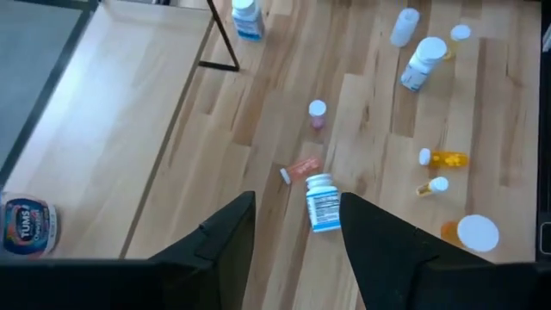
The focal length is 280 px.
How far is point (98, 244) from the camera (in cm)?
32.2
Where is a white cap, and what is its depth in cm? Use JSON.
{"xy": [477, 228], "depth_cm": 35.1}
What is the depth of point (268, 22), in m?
0.57
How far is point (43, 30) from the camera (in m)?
1.80
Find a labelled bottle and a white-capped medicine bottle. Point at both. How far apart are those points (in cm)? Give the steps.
Labelled bottle: pixel (431, 50), depth ≈ 41.1 cm
White-capped medicine bottle: pixel (322, 194), depth ≈ 41.6 cm
Difference in the image plane ≈ 26.8 cm
Depth difference = 41.6 - 41.1 = 0.5 cm
Total distance = √(difference in the image plane² + depth difference²) = √(26.8² + 0.5²) = 26.8 cm
